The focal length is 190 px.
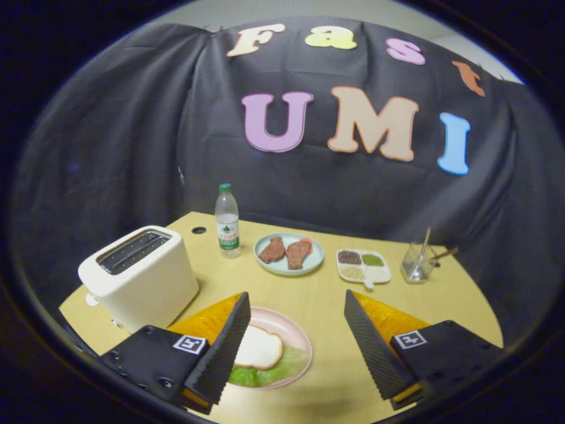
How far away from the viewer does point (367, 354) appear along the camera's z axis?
70 mm

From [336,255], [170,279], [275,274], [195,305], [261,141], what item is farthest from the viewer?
[261,141]

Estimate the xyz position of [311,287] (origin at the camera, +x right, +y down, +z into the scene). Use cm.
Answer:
(7.0, 21.5, 44.5)

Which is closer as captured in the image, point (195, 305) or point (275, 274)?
point (195, 305)

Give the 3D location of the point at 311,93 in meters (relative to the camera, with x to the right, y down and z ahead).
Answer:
(0.108, -0.577, 0.662)

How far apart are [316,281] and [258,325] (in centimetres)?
21.2

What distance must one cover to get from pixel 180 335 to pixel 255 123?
892mm

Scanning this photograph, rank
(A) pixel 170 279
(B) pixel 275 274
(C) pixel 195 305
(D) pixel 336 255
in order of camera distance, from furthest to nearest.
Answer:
(D) pixel 336 255
(B) pixel 275 274
(C) pixel 195 305
(A) pixel 170 279

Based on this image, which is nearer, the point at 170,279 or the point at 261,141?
the point at 170,279

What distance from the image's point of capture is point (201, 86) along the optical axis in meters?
0.741

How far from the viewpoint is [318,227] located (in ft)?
2.874

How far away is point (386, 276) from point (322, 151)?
59.8 cm

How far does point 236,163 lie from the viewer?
2.833 ft

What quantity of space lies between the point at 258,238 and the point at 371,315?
620 millimetres

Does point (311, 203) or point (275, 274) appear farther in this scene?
point (311, 203)

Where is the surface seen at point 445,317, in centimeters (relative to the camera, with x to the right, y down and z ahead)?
(39.2, 29.5, 27.0)

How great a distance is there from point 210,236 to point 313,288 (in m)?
0.442

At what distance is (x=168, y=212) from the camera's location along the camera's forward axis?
85.7cm

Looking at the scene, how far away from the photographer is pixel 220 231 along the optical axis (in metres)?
0.513

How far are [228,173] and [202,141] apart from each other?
0.771ft

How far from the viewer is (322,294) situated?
0.420 meters

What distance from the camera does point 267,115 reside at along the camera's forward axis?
2.481 feet

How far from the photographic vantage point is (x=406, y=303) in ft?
1.163
